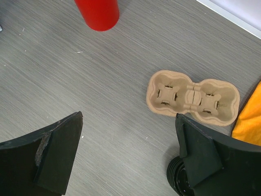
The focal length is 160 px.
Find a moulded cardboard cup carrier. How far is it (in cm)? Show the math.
Pixel: (192, 98)
Edge pixels: (147, 89), (238, 107)
Apparent size = sqrt((238 - 147)**2 + (107 - 89)**2) = 93 px
Real size ~ 21.5 cm
Depth = focal length * real size / apparent size = 160 * 21.5 / 93 = 37.0 cm
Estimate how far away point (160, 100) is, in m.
0.415
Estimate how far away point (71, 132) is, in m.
0.122
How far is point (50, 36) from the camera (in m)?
0.471
